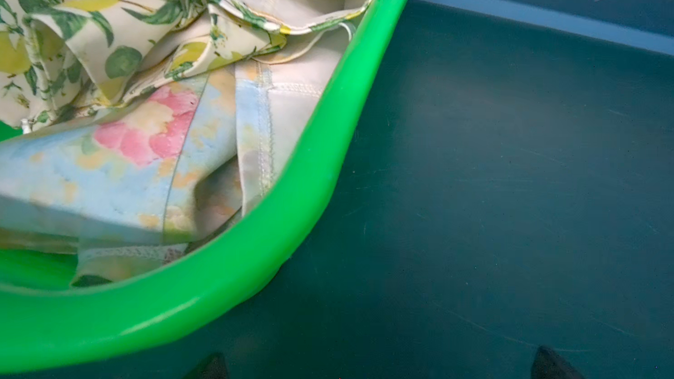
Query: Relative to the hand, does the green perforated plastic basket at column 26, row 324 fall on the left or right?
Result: left
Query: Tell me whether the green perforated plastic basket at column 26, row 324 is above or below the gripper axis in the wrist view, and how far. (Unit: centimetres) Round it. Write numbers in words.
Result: up four centimetres
